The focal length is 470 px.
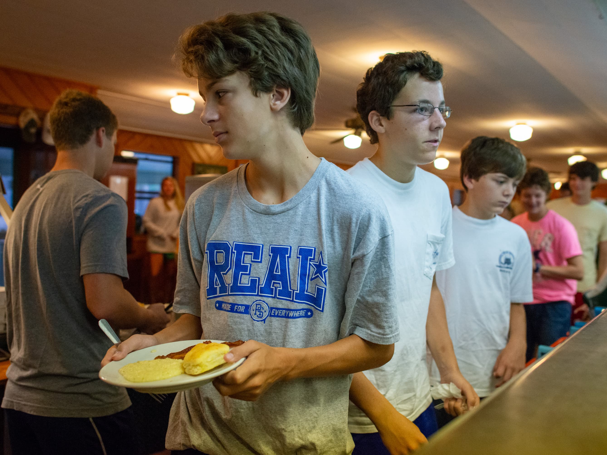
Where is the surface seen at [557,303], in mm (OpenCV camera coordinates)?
(1739, 523, 3266)

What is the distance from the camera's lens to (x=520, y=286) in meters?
2.30

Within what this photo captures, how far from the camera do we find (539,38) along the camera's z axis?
14.5ft

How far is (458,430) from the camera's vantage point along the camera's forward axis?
0.95ft

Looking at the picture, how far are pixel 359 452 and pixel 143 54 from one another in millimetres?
4850

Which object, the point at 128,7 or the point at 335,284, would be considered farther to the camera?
the point at 128,7

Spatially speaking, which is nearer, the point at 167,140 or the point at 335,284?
the point at 335,284

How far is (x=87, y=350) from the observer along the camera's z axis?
1781mm

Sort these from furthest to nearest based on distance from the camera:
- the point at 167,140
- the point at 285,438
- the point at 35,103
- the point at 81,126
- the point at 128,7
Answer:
the point at 167,140 → the point at 35,103 → the point at 128,7 → the point at 81,126 → the point at 285,438

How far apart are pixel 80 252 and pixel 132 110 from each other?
623 centimetres

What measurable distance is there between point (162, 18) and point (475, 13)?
2.66 meters

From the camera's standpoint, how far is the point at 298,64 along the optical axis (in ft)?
3.68

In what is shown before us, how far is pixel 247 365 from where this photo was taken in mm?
846

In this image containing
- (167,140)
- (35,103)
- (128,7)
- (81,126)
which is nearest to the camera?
(81,126)

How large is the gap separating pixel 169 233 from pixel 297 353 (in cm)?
723

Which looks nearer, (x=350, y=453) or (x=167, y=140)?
(x=350, y=453)

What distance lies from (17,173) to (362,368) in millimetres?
6523

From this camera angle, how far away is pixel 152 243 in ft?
26.2

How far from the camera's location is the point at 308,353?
0.98m

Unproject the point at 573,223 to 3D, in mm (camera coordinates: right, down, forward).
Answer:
(2465, -36, 4360)

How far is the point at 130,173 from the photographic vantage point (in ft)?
25.8

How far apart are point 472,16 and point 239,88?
3627 millimetres

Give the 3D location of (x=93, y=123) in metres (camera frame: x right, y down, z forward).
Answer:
(-0.89, -0.44, 1.96)
